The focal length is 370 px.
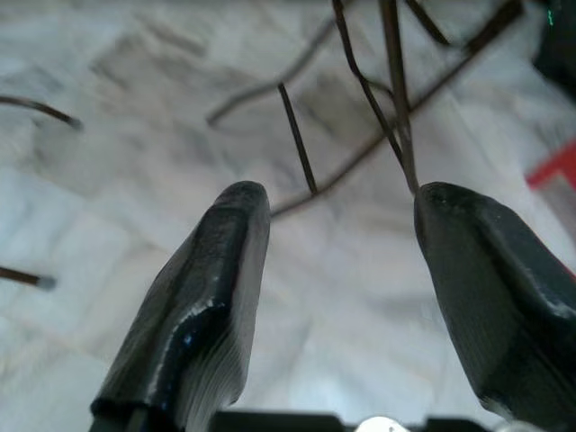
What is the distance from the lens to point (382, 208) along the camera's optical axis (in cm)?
93.6

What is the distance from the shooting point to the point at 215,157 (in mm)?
961

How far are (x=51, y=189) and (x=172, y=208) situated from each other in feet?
0.97

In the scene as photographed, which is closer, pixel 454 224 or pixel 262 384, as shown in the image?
pixel 454 224

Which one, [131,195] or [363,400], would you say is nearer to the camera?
[363,400]

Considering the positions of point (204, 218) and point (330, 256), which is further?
point (330, 256)

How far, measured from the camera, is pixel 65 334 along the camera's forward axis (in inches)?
28.15

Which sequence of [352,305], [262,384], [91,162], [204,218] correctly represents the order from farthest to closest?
[91,162] → [352,305] → [262,384] → [204,218]

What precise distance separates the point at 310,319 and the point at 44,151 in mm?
779

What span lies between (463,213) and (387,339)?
0.76 m

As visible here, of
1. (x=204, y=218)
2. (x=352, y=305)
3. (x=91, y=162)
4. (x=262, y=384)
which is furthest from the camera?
(x=91, y=162)

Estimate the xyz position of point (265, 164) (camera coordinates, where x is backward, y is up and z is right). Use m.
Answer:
(-0.967, 0.125, -0.060)

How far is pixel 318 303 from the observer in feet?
2.60

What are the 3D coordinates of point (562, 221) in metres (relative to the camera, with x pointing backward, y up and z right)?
(-0.981, -0.028, 0.745)

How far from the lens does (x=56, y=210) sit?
0.84 meters

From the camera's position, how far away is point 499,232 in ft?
0.21

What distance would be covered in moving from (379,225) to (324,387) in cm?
40.3

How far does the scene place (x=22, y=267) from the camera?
0.78m

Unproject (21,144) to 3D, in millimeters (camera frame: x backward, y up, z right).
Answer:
(-918, 170, -681)

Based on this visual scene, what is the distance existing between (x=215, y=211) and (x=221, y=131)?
0.98 meters

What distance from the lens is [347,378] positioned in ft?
2.33

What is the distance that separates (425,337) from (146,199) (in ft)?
2.34

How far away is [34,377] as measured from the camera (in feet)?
2.15
